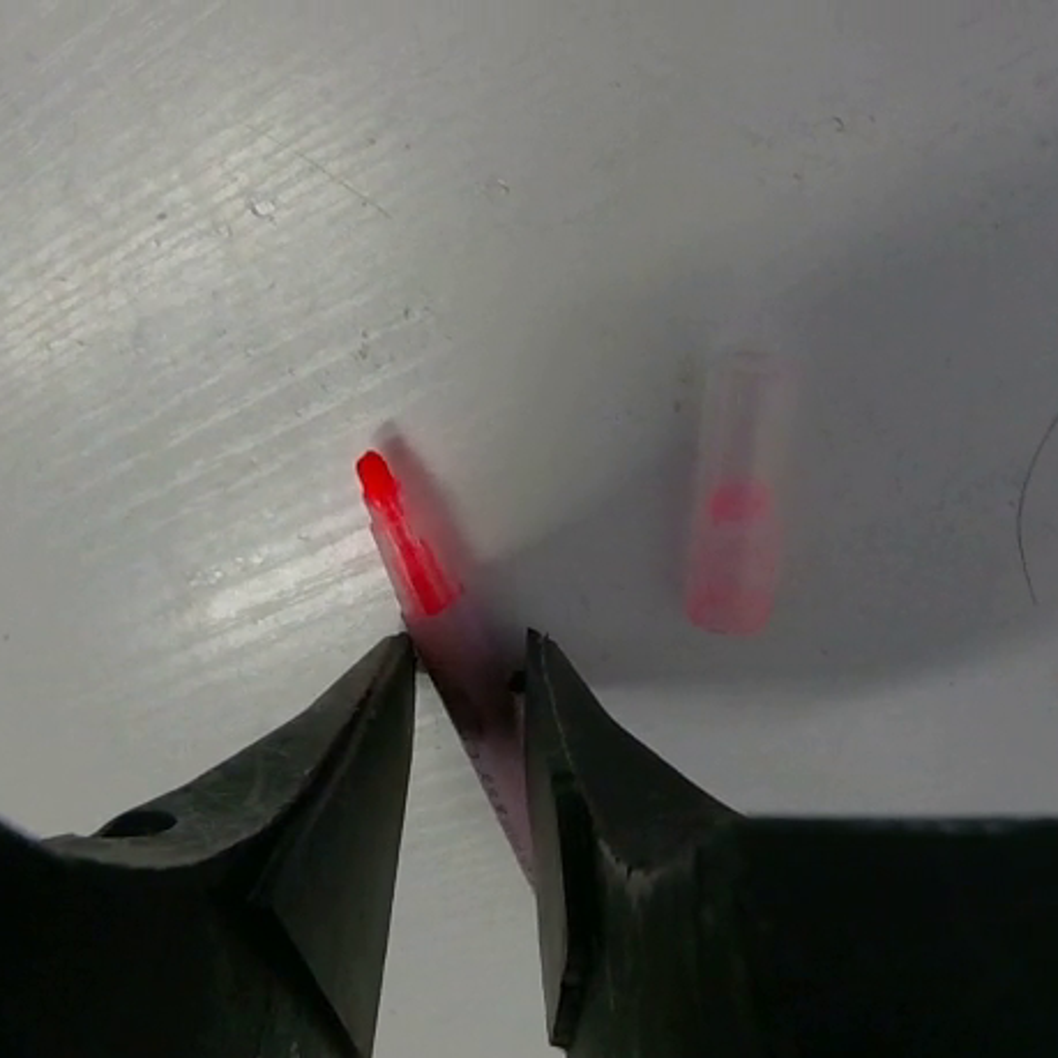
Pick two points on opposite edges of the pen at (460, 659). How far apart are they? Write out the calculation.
True span ~ 1.3 cm
Edge pixels: (428, 675), (495, 643)
Span in the image = sqrt((495 - 428)**2 + (675 - 643)**2) = 74 px
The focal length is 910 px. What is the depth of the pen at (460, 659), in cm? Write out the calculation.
Distance = focal length * true span / span in the image = 910 * 1.3 / 74 = 16.0 cm
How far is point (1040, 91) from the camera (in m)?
0.107
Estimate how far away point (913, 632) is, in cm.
13.9
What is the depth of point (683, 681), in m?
0.148
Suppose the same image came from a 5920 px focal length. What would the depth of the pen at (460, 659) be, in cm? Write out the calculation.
Distance = focal length * true span / span in the image = 5920 * 1.3 / 74 = 104.0 cm
